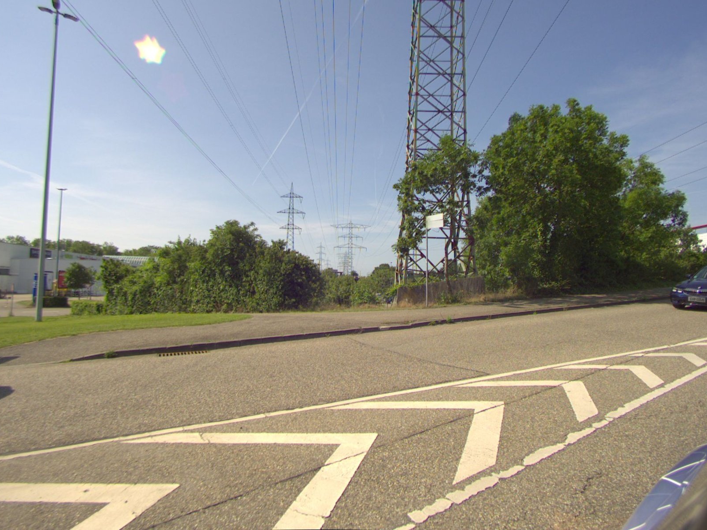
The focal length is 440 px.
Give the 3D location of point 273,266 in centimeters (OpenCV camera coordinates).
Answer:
(-367, 7, 1991)

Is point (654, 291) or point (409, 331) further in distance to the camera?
point (654, 291)

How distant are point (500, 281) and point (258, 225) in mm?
15454

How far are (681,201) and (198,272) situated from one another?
29.3 meters

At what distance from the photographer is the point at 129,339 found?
32.3 feet

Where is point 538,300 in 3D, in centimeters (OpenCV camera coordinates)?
(674, 127, 1663)

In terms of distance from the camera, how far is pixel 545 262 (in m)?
20.4

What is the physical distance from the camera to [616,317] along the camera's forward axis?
12980 mm

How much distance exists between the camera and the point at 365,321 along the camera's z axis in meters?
11.8

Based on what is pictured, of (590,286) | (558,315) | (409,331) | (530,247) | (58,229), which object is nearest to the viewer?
(409,331)

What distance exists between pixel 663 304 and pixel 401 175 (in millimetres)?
10426

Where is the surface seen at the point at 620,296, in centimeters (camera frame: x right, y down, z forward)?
(1041, 118, 1802)

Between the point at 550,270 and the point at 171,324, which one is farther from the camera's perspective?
the point at 550,270

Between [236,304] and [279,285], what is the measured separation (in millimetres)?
3453

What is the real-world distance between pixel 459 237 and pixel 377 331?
1401 centimetres

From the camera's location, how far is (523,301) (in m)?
16.5

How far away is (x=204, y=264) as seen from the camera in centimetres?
2323

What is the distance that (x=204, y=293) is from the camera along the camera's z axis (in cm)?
2321

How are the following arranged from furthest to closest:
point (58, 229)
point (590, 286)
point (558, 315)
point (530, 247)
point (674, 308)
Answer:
point (58, 229), point (590, 286), point (530, 247), point (674, 308), point (558, 315)

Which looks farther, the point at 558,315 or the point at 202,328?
the point at 558,315

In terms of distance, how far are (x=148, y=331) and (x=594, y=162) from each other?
17.6m

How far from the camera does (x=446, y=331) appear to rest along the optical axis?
10807 mm

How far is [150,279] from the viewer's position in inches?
1095
